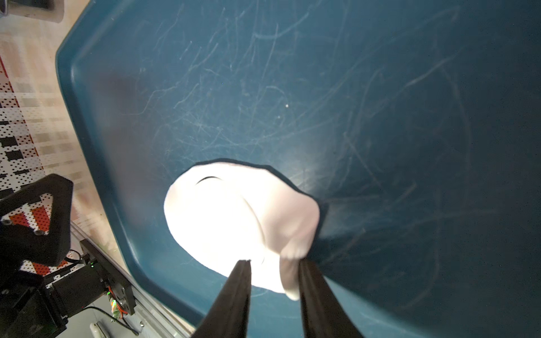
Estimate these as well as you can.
Q: Tell me where the dough is, measured from the fingertips: x, y, z in inches, camera axes x right, y up, z backward.
A: (-0.9, 0.9, -0.8)
